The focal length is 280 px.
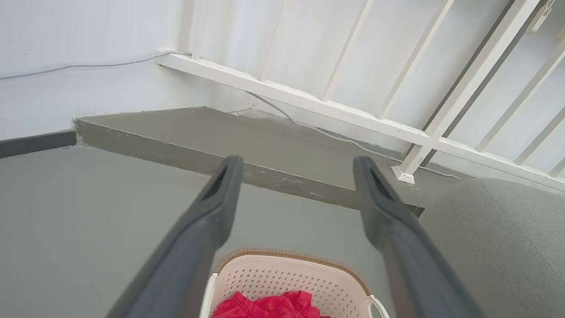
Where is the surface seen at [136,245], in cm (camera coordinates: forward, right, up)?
(55.7, -29.2, -17.3)

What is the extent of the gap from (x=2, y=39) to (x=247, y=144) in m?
0.564

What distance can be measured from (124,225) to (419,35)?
40.25 inches

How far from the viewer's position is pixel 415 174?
1016 mm

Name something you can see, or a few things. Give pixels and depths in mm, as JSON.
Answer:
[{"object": "basket", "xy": [288, 279], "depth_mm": 509}]

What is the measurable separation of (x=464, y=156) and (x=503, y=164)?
16.1cm

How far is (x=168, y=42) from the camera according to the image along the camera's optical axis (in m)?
0.698

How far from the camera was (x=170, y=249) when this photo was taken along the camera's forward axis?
7.0cm

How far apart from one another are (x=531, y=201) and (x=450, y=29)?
2.007 feet

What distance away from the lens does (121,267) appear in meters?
0.515

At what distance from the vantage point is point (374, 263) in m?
0.715

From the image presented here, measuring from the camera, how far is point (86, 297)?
1.507 ft

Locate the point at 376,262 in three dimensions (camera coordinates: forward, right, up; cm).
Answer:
(71.7, 24.0, -26.6)

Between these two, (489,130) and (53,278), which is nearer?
(53,278)

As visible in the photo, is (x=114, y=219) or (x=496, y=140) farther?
(x=496, y=140)

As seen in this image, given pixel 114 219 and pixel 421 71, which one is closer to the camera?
pixel 114 219

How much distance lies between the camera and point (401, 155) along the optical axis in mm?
1088

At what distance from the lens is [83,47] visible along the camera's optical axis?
57.7 centimetres
